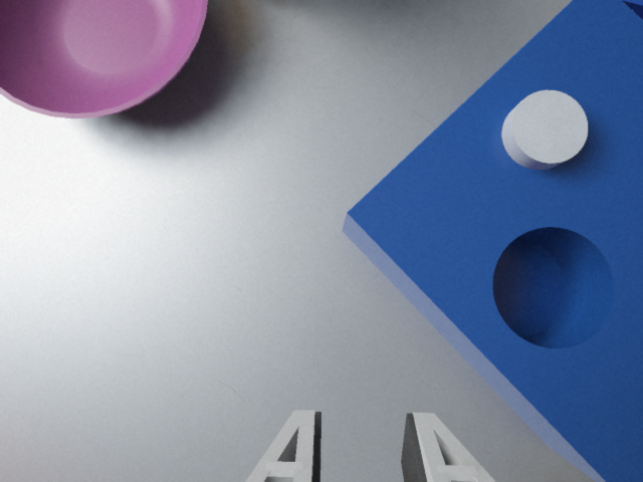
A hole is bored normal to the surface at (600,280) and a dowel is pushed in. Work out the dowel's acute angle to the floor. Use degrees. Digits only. 0
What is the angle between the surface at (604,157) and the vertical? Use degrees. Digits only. 90
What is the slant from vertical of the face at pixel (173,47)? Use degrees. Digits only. 55
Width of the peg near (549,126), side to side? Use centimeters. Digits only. 3.3
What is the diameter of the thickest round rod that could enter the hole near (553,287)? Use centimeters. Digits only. 5.4
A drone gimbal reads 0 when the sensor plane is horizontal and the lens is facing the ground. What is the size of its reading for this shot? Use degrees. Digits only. 5
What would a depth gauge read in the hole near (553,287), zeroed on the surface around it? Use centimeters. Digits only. 4.4
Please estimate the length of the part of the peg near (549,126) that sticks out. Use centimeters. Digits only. 1.2
